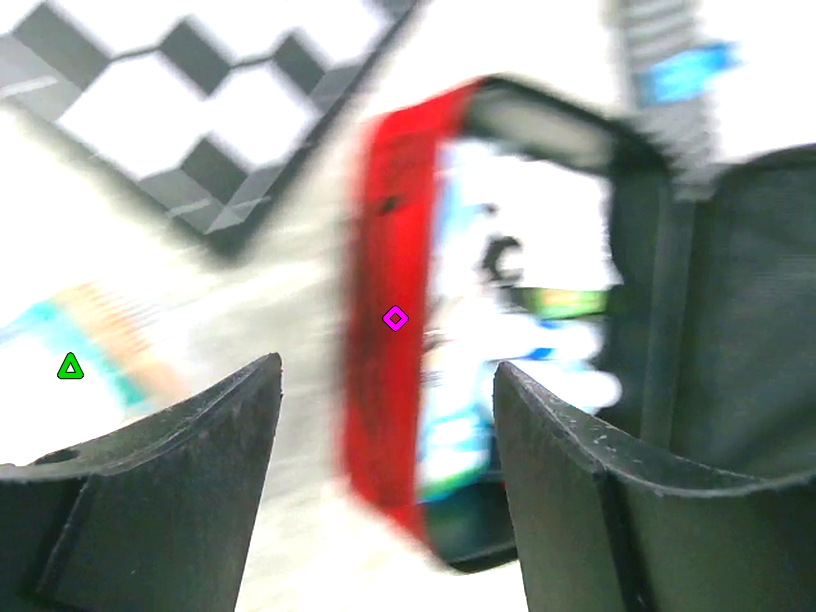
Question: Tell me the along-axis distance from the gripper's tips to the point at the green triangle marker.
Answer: 3.6 cm.

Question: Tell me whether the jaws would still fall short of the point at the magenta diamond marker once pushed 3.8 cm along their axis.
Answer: Yes.

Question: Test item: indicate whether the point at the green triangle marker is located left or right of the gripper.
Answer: Left.

